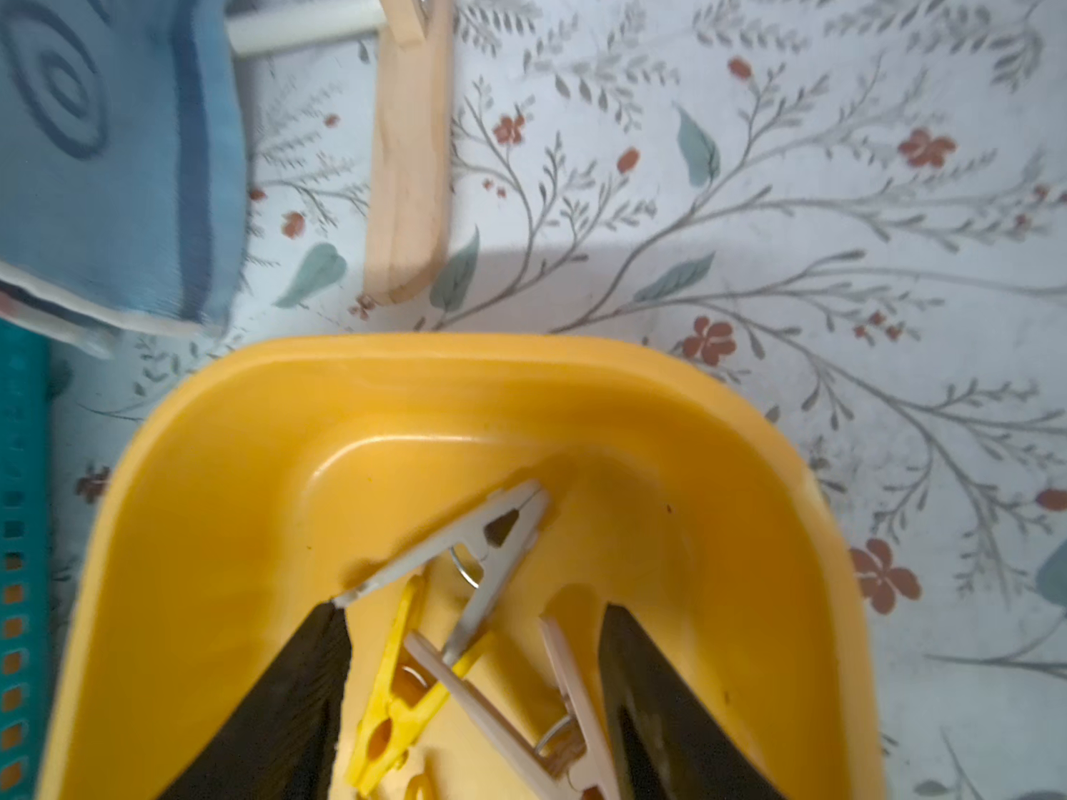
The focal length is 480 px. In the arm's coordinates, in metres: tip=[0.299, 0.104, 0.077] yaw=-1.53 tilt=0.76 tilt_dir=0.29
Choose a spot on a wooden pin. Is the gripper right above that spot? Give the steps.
Wooden pin: at (574, 692)
Where the gripper would land: (516, 587)
Offset right in the image ≈ 0.017 m
Offset up in the image ≈ -0.023 m
Image right, in the arm's axes = (cos(yaw), sin(yaw)) = (cos(-1.53), sin(-1.53)) = (0.041, -0.999)
Image up, in the arm's axes = (-sin(yaw), cos(yaw)) = (0.999, 0.041)
Move = offset right × image right + offset up × image up = 0.017 × (0.041, -0.999) + (-0.023) × (0.999, 0.041) = (-0.022, -0.018) m
Goal = tip + move = (0.299, 0.104) + (-0.022, -0.018) = (0.277, 0.086) m
Length of the move = √((-0.022)² + (-0.018)²) = 0.028 m
Lined up (within 0.02 m)? 0.028 ≥ 0.02, so no
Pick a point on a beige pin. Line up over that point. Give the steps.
Beige pin: at (458, 536)
Where the gripper would land: (516, 587)
Offset right in the image ≈ -0.015 m
Offset up in the image ≈ 0.015 m
Image right, in the arm's axes = (cos(yaw), sin(yaw)) = (cos(-1.53), sin(-1.53)) = (0.041, -0.999)
Image up, in the arm's axes = (-sin(yaw), cos(yaw)) = (0.999, 0.041)
Move = offset right × image right + offset up × image up = -0.015 × (0.041, -0.999) + 0.015 × (0.999, 0.041) = (0.014, 0.016) m
Goal = tip + move = (0.299, 0.104) + (0.014, 0.016) = (0.313, 0.120) m
Length of the move = √(0.014² + 0.016²) = 0.021 m
Lined up to begin with (within 0.02 m)? 0.021 ≥ 0.02, so no
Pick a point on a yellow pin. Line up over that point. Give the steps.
Yellow pin: at (387, 713)
Where the gripper would land: (516, 587)
Offset right in the image ≈ -0.037 m
Offset up in the image ≈ -0.033 m
Image right, in the arm's axes = (cos(yaw), sin(yaw)) = (cos(-1.53), sin(-1.53)) = (0.041, -0.999)
Image up, in the arm's axes = (-sin(yaw), cos(yaw)) = (0.999, 0.041)
Move = offset right × image right + offset up × image up = -0.037 × (0.041, -0.999) + (-0.033) × (0.999, 0.041) = (-0.034, 0.036) m
Goal = tip + move = (0.299, 0.104) + (-0.034, 0.036) = (0.265, 0.140) m
Length of the move = √((-0.034)² + 0.036²) = 0.050 m
Lined up to begin with (within 0.02 m)? 0.050 ≥ 0.02, so no
